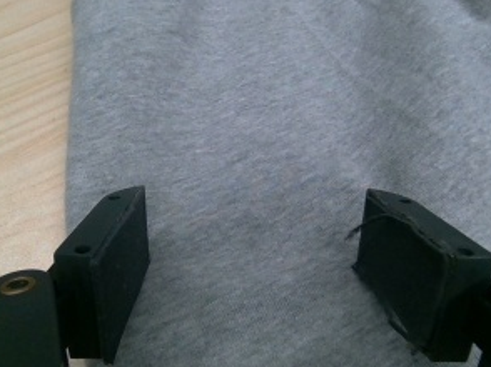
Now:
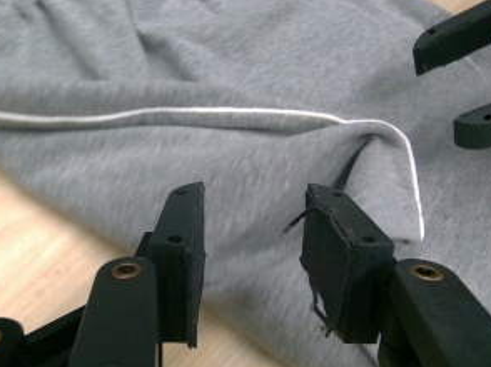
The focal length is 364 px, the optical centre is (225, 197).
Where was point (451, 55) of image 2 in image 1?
moved
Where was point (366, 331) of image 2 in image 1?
on the gripper
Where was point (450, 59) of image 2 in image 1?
moved
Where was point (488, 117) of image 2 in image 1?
moved
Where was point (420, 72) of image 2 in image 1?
moved
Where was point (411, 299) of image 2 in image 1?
on the gripper
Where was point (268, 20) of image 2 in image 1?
out of view
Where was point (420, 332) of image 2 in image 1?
on the gripper
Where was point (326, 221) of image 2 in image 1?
on the gripper
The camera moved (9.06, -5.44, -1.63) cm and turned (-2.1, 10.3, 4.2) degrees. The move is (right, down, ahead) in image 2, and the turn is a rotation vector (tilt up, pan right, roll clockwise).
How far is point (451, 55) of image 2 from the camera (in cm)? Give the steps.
Match in image 1: it moved, so can't triangulate
Depth ≈ 19.1 cm
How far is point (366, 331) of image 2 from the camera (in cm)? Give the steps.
Match in image 1: it moves with the camera, so can't triangulate
Depth ≈ 8.1 cm
